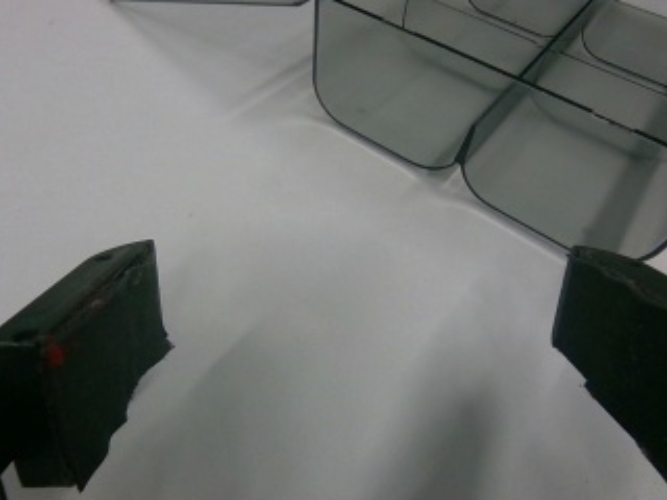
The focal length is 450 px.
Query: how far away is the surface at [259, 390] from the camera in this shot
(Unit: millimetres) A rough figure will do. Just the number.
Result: 108
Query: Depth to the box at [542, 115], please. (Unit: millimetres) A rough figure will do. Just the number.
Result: 118
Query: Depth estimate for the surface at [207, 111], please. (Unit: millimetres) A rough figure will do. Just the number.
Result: 166
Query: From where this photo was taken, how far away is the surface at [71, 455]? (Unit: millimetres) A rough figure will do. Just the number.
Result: 62
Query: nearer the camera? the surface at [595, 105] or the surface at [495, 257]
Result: surface at [495, 257]
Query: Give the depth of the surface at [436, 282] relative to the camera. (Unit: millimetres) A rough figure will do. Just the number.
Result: 131
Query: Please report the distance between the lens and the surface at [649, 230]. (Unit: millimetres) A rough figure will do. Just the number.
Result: 121
